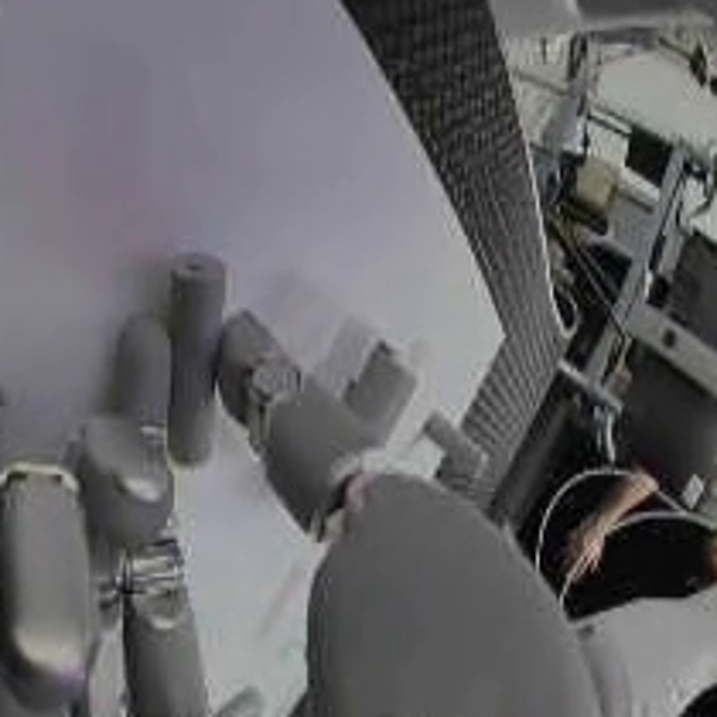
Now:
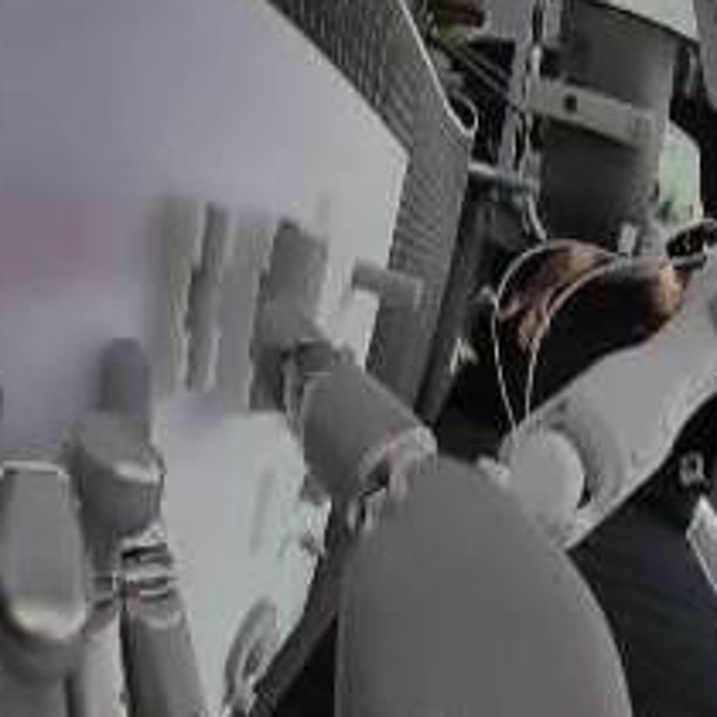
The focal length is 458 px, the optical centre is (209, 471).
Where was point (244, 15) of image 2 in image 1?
[388, 137]
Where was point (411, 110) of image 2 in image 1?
[516, 287]
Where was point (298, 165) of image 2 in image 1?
[401, 296]
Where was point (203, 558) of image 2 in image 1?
[208, 623]
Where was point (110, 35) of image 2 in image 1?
[266, 104]
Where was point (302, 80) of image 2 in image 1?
[425, 218]
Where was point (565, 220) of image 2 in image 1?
[637, 451]
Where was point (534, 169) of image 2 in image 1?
[620, 389]
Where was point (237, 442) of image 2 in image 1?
[273, 529]
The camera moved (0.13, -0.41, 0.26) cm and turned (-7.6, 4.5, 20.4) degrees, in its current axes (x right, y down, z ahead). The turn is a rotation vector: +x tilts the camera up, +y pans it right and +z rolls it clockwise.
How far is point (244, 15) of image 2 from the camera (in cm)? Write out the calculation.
Same point in image 1: (388, 137)
Lens distortion: too large to triangulate
Depth by eye ≈ 13.2 cm
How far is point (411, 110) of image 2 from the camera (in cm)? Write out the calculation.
Same point in image 1: (516, 287)
Lens distortion: too large to triangulate
Depth by eye ≈ 30.2 cm
